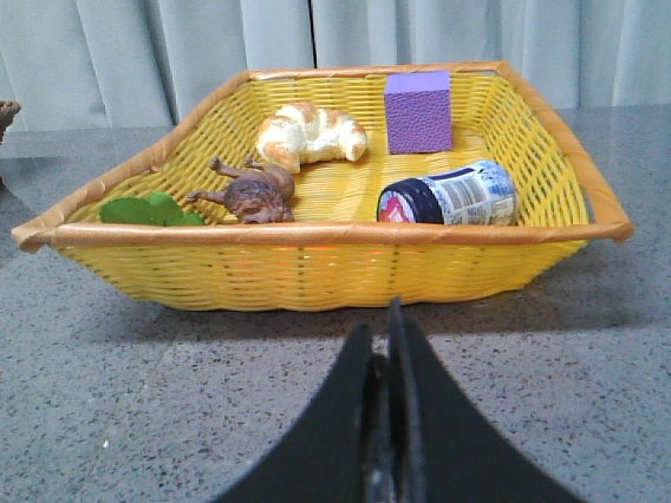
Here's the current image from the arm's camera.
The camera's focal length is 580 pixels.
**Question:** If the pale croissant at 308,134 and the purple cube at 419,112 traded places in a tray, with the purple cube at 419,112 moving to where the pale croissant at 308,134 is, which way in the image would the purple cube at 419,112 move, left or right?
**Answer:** Left.

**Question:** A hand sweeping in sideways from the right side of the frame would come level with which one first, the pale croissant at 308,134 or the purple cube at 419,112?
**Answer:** The purple cube.

